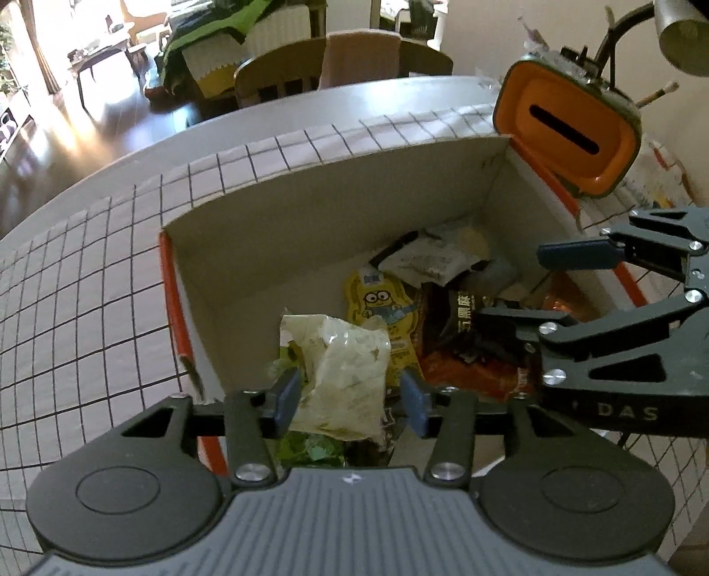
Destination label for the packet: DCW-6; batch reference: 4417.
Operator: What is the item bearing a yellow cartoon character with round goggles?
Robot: A yellow Minion packet.
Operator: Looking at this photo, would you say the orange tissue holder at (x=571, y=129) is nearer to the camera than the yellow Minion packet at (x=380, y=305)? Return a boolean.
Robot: False
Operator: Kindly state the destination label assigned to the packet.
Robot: The destination label assigned to the packet is DCW-6.
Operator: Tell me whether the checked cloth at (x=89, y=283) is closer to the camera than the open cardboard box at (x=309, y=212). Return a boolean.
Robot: False
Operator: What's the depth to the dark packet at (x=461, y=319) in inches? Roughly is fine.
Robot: 8 inches.
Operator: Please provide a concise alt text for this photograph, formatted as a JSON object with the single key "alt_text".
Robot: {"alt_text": "A robotic gripper positioned over an open box of assorted packets on a table with a checked cloth."}
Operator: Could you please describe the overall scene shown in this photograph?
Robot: A dark mechanical gripper is positioned above an open box that holds several packets of different colours. The box rests on a table covered with a pale checked cloth. A chair, a wooden floor and other furnishings are visible in the background.
